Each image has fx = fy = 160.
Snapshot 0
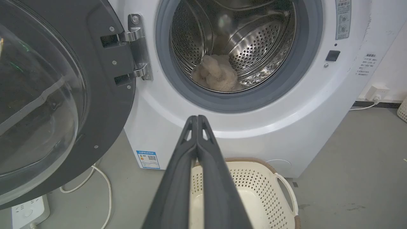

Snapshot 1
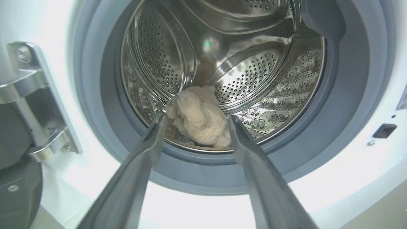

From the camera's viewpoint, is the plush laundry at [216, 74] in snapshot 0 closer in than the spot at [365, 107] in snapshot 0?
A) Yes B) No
A) Yes
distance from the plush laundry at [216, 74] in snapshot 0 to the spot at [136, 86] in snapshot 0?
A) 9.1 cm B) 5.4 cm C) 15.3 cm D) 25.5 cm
D) 25.5 cm
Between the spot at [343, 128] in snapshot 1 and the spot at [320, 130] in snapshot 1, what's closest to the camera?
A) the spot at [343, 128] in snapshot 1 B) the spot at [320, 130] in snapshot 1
A) the spot at [343, 128] in snapshot 1
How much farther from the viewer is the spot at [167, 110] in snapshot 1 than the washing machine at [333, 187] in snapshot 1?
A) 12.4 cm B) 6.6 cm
A) 12.4 cm
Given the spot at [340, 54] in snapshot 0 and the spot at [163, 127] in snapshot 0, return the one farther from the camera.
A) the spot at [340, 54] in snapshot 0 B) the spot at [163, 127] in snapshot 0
B) the spot at [163, 127] in snapshot 0
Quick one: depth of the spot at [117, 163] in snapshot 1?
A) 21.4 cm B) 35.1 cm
A) 21.4 cm
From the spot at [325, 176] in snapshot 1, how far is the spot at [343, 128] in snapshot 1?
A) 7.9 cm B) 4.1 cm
A) 7.9 cm
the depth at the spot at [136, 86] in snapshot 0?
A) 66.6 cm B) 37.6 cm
B) 37.6 cm
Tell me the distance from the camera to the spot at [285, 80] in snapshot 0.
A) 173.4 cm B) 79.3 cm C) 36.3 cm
C) 36.3 cm
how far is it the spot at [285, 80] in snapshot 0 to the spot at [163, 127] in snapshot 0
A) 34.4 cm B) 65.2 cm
A) 34.4 cm
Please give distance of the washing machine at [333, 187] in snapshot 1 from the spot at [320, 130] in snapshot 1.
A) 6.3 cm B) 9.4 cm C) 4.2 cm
B) 9.4 cm
